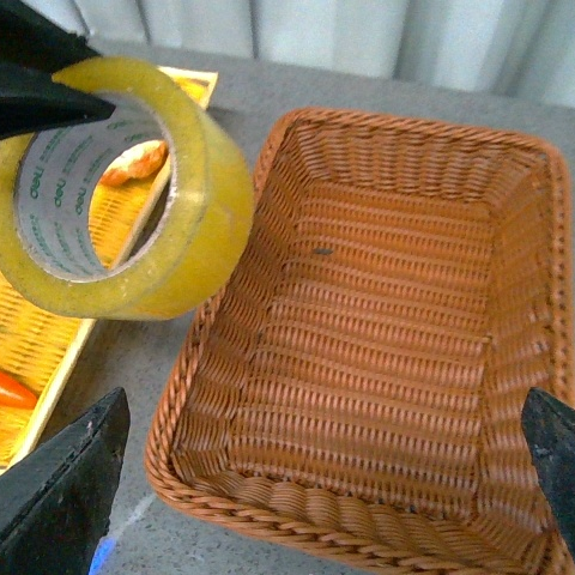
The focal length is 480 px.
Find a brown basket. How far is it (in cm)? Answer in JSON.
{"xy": [337, 418], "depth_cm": 33.3}
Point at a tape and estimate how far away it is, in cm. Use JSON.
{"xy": [43, 174], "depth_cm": 21.8}
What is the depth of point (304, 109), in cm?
42.8
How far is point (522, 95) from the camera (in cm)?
55.4
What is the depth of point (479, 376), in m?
0.345
